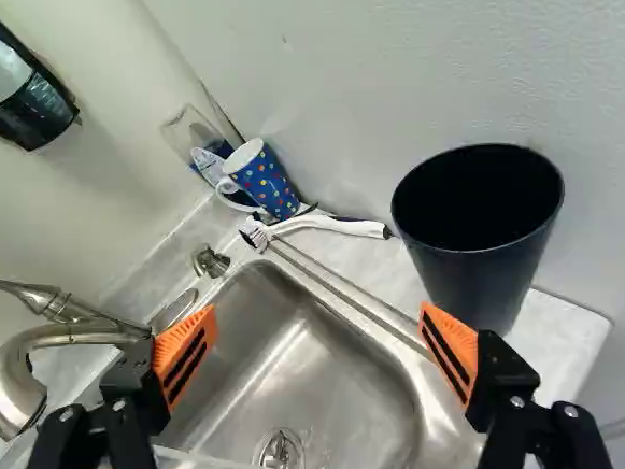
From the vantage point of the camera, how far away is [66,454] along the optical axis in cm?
8.2

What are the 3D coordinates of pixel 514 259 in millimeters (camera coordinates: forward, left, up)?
(130, -106, -13)

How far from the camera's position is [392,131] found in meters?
0.232

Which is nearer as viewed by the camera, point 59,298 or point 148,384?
point 148,384

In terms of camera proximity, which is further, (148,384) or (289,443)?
(289,443)

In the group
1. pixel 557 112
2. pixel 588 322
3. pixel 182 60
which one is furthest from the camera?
pixel 182 60

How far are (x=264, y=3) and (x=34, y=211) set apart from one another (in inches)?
18.86

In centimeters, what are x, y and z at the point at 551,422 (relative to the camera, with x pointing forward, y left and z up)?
(9.2, -9.5, -7.5)

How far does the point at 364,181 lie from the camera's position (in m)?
0.326

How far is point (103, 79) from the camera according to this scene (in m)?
0.421

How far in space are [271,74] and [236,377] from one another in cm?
55.6

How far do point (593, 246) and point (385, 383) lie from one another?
13.45 inches

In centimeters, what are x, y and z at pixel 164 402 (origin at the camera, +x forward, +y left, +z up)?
(11.5, 7.0, -7.9)

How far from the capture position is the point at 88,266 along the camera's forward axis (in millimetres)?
478

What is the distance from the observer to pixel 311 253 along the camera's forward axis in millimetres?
425

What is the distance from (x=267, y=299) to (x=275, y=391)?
0.189 metres

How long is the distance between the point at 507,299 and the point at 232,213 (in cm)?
53.4

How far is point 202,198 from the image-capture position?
0.560m

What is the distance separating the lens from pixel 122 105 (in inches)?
17.55

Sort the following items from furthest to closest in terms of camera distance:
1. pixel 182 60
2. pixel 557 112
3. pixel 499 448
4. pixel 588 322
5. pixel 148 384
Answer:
pixel 182 60 > pixel 588 322 > pixel 557 112 > pixel 148 384 > pixel 499 448

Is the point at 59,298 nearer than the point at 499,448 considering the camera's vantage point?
No

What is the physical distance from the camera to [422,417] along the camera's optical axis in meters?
0.221

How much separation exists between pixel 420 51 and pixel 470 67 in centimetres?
3.3
